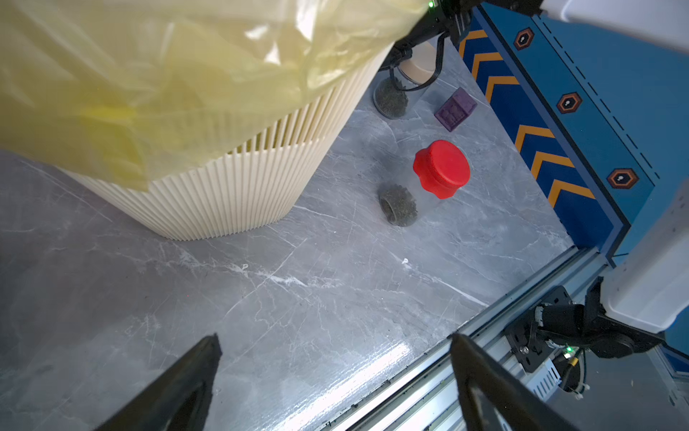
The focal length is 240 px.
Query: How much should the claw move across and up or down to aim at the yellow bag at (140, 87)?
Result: Left: 4.9 cm / up: 8.7 cm.
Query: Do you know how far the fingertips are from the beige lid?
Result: 42.8 cm.
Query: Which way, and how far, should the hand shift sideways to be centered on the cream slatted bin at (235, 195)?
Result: Left: 8.3 cm.
